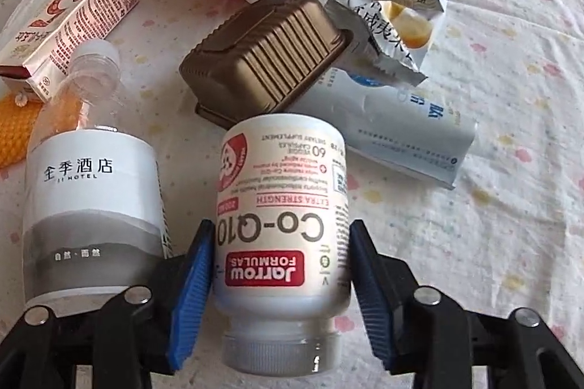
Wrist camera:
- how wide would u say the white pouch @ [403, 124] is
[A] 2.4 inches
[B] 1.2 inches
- [B]
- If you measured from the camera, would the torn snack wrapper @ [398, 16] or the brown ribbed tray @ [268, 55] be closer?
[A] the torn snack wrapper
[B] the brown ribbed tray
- [B]
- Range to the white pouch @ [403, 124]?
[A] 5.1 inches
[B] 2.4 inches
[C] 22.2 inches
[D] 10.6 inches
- [A]
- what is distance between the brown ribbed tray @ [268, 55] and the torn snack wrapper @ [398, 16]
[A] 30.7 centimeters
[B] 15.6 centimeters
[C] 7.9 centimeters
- [C]
